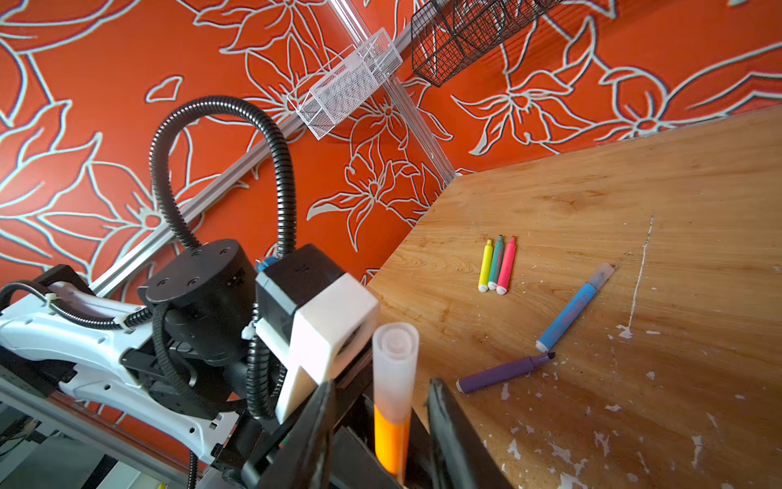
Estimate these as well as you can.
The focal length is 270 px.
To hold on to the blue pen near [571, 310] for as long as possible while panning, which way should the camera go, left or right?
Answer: right
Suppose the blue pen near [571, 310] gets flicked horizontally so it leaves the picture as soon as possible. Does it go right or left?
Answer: right
